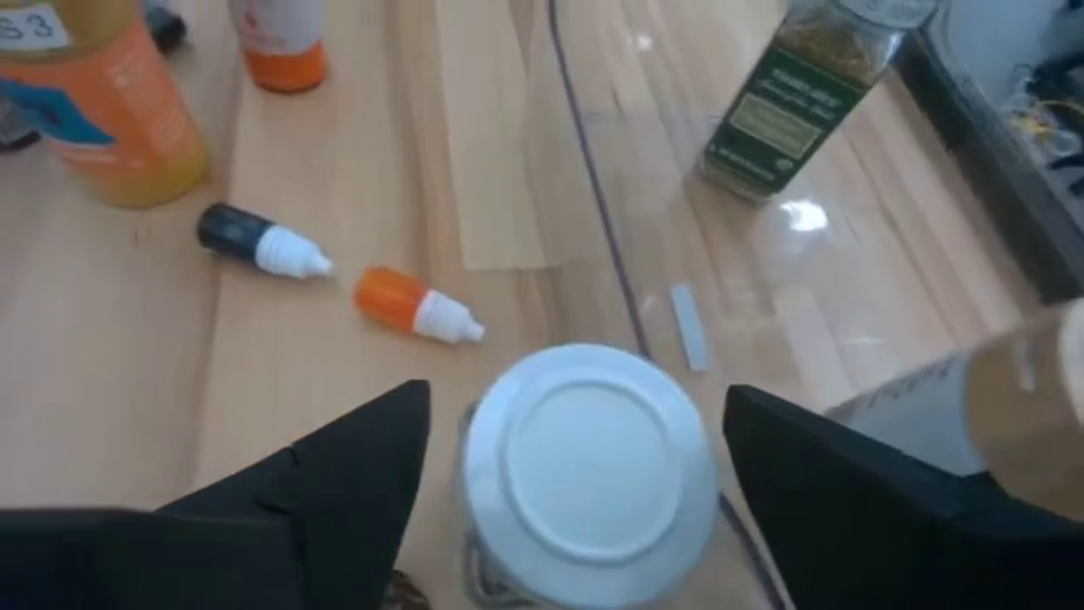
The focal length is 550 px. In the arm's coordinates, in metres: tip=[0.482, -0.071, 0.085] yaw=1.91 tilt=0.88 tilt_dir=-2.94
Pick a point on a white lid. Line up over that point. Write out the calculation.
White lid: at (585, 444)
Spot straight below the gripper: (590, 401)
Offset right in the picture ≈ -0.004 m
Offset up in the picture ≈ -0.011 m
Picture right, in the arm's axes = (cos(yaw), sin(yaw)) = (cos(1.91), sin(1.91)) = (-0.333, 0.943)
Picture up, in the arm's axes = (-sin(yaw), cos(yaw)) = (-0.943, -0.333)
Move = offset right × picture right + offset up × picture up = -0.004 × (-0.333, 0.943) + (-0.011) × (-0.943, -0.333) = (0.012, 0.000) m
Target = tip + move = (0.482, -0.071) + (0.012, 0.000) = (0.494, -0.071) m
Length of the move = √(0.012² + 0.000²) = 0.012 m
Lined up to begin with (within 0.02 m)? 0.012 < 0.02, so yes
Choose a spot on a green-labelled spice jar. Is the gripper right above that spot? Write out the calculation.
Green-labelled spice jar: at (796, 94)
Spot straight below the gripper: (590, 401)
Offset right in the picture ≈ 0.098 m
Offset up in the picture ≈ 0.143 m
Picture right, in the arm's axes = (cos(yaw), sin(yaw)) = (cos(1.91), sin(1.91)) = (-0.333, 0.943)
Picture up, in the arm's axes = (-sin(yaw), cos(yaw)) = (-0.943, -0.333)
Move = offset right × picture right + offset up × picture up = 0.098 × (-0.333, 0.943) + 0.143 × (-0.943, -0.333) = (-0.167, 0.045) m
Target = tip + move = (0.482, -0.071) + (-0.167, 0.045) = (0.315, -0.026) m
Length of the move = √((-0.167)² + 0.045²) = 0.173 m
Lined up (within 0.02 m)? 0.173 ≥ 0.02, so no
